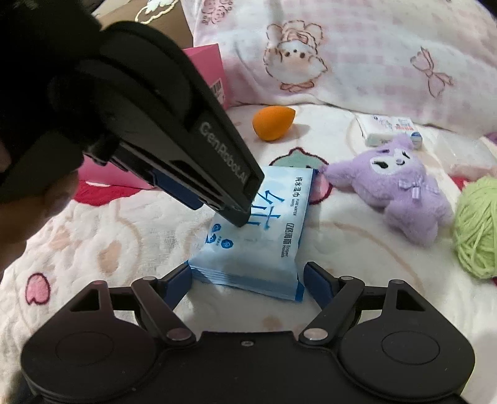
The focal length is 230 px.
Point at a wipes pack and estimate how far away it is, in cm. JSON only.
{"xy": [252, 257], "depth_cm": 14.0}
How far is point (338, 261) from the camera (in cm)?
15.0
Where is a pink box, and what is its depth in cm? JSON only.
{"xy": [206, 58], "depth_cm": 24.7}
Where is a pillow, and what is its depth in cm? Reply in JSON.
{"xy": [275, 53], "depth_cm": 28.1}
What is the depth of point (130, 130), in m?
0.07
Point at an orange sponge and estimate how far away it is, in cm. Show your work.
Position in the image: (271, 122)
Edges: (252, 123), (292, 123)
Size in the image = 292 - 252 = 40 px
Actual size ~ 4.6 cm
Distance = focal length * actual size / size in the image = 230 * 4.6 / 40 = 26.4 cm
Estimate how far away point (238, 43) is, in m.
0.29
